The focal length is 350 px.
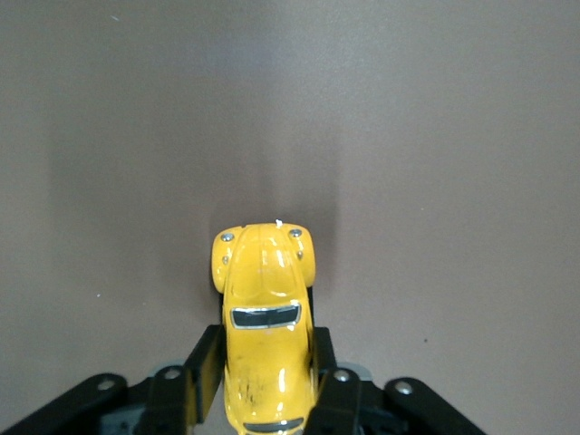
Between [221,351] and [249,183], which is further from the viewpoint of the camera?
[249,183]

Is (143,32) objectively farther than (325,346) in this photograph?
Yes

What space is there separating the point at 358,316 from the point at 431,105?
113mm

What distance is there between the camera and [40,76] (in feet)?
0.53

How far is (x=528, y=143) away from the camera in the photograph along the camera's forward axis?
18.0 cm

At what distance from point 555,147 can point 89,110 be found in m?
0.23

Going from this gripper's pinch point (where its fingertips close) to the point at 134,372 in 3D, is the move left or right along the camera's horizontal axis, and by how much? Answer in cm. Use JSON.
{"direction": "left", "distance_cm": 6.8}

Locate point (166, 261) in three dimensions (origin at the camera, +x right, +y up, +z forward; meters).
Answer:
(-0.062, -0.021, 0.171)

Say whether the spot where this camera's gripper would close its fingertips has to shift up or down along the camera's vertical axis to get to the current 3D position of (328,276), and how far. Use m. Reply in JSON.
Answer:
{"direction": "up", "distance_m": 0.031}

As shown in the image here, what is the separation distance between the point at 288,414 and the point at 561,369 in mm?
157

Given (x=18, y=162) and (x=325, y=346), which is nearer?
(x=325, y=346)

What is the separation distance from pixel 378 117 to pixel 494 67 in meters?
0.07

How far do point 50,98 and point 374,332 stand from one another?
19.5 centimetres

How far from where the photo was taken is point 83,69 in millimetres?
164

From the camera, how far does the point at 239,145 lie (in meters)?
0.17

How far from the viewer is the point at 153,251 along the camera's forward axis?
6.71 inches

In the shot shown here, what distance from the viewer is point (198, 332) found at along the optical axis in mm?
174

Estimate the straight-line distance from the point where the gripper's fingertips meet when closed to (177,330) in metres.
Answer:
0.05

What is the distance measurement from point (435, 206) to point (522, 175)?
0.05 m

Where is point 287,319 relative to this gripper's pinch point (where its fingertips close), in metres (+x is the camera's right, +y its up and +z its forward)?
(0.009, 0.021, -0.028)

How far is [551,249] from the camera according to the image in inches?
7.25

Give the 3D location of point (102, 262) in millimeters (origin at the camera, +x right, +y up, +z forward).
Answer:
(-92, -21, 169)

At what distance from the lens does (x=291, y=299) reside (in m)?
0.14

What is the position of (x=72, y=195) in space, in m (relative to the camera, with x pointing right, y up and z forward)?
(-0.105, 0.011, 0.166)

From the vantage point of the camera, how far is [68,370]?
17.1 cm
